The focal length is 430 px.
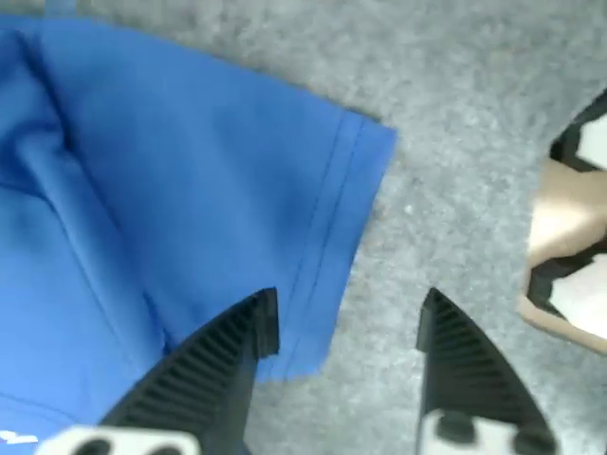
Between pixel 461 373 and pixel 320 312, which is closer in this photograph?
pixel 461 373

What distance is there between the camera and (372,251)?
150 millimetres

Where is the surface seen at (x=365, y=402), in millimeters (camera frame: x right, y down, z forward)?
(27, 73, 181)

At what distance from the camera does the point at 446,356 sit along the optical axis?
98 mm

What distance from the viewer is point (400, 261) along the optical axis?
15.2cm

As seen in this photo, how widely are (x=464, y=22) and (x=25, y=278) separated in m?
0.162

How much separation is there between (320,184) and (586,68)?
0.085 meters

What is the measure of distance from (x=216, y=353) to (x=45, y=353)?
10.0 centimetres

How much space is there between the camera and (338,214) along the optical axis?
0.144 meters

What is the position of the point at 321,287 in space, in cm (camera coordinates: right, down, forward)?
(0.7, 2.2, 15.6)

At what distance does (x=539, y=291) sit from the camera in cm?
15.8

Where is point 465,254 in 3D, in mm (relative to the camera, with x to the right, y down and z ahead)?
(57, 9, 151)

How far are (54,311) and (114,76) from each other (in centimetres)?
8.7

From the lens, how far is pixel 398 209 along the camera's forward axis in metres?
0.143

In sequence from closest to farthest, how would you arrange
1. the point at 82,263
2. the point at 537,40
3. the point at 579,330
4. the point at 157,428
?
the point at 157,428, the point at 537,40, the point at 82,263, the point at 579,330

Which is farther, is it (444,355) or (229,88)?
(229,88)

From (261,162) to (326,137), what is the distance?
0.022 meters

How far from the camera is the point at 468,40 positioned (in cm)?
12.2

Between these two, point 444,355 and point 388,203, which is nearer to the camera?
point 444,355

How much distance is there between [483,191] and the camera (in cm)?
14.1

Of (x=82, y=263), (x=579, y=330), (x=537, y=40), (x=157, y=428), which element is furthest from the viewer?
(x=579, y=330)

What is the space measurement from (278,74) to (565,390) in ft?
0.567

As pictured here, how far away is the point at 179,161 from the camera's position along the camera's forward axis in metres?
0.135
